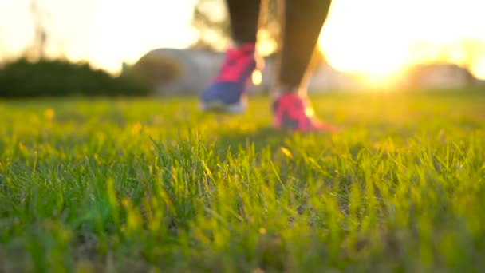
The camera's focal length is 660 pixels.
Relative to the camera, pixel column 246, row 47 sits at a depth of 5 ft.
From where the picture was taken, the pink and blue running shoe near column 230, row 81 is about 6 ft away.
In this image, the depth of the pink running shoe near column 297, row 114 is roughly 5 ft.
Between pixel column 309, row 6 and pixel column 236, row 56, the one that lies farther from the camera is pixel column 236, row 56.
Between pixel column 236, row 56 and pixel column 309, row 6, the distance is 1 ft.
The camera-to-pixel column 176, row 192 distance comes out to 3 ft.
